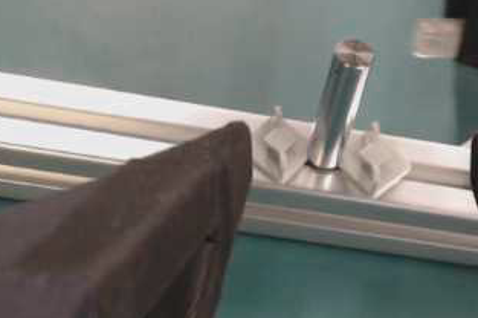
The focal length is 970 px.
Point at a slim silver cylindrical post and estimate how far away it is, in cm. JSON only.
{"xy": [350, 66], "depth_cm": 28.4}
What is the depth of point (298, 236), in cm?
33.3
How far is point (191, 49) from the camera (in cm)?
38.4
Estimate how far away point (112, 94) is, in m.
0.325
